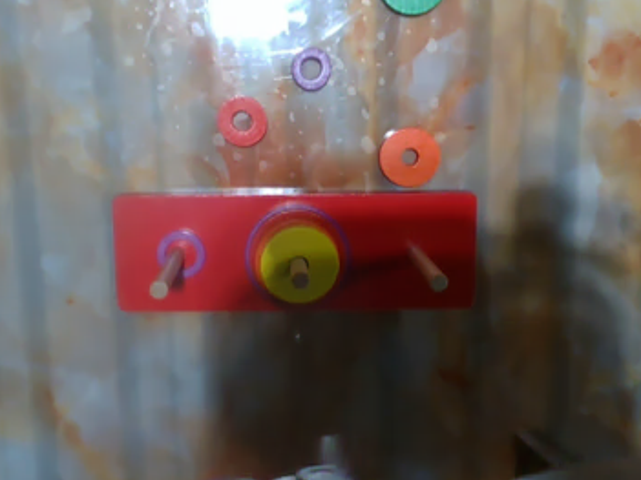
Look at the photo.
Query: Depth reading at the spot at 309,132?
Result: 40.9 centimetres
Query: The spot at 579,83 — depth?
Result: 41.2 centimetres
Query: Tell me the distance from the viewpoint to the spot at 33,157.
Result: 40.5 centimetres
